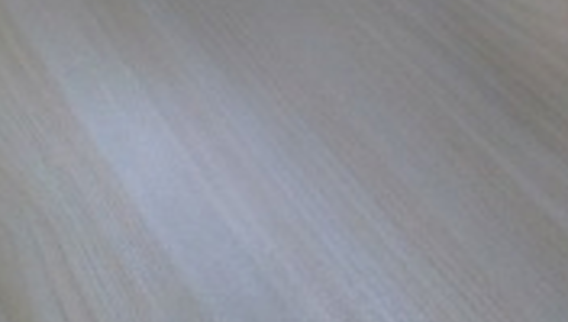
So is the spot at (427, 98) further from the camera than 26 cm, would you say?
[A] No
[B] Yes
[A] No
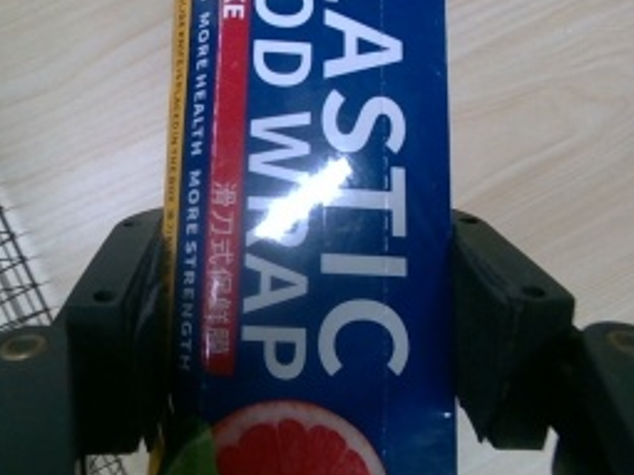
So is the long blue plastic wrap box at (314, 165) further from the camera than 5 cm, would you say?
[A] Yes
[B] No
[A] Yes
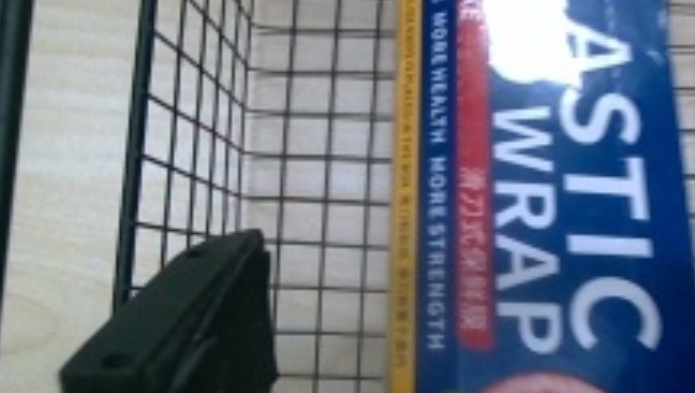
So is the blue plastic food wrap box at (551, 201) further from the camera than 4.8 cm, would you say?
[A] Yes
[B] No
[A] Yes
